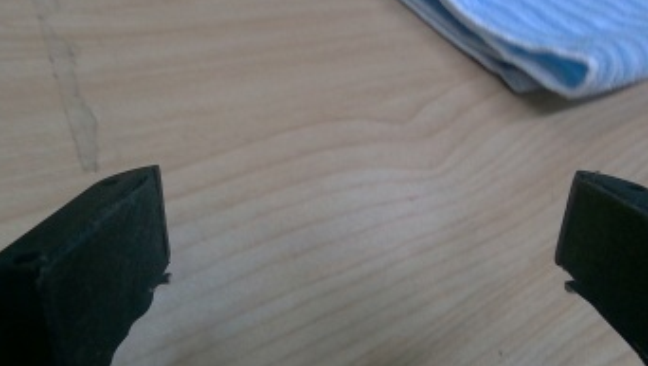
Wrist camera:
- For this photo, is the surface at x=592, y=342 or the surface at x=423, y=52 closer to the camera?
- The surface at x=592, y=342
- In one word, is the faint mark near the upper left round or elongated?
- Elongated
- Let me check the distance from the surface at x=510, y=215 to the towel located at x=576, y=16.
- 0.170m
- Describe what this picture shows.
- A folded light blue cloth lies on a pale wood-grain surface, with two dark gripper fingers at the left and right edges.
- the towel located at x=576, y=16 or the surface at x=321, y=42 nearer to camera
- The surface at x=321, y=42
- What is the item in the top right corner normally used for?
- Wiping or drying things
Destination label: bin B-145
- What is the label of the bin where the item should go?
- B-145
- In this picture, how far from the camera is the surface at x=188, y=10?
- 0.204m
